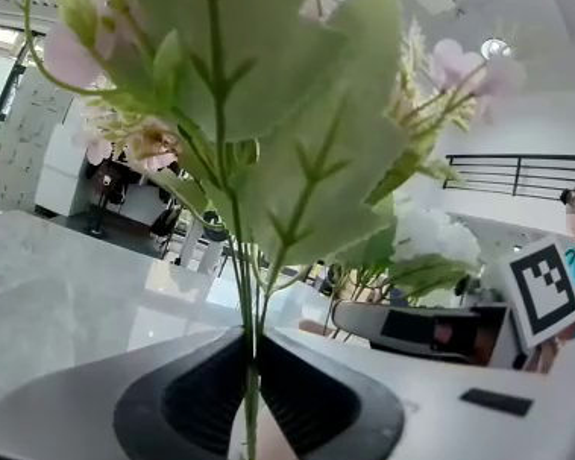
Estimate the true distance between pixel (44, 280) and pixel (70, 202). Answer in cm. roughly 270.9 centimeters
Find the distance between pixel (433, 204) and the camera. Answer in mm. The camera is 4653 millimeters from pixel (433, 204).
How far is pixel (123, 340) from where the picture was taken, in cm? It's 27.6 centimeters away.
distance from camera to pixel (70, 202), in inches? Looks like 77.3 inches.
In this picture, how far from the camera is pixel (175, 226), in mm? About 2584 millimeters.
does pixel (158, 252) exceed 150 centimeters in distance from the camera Yes
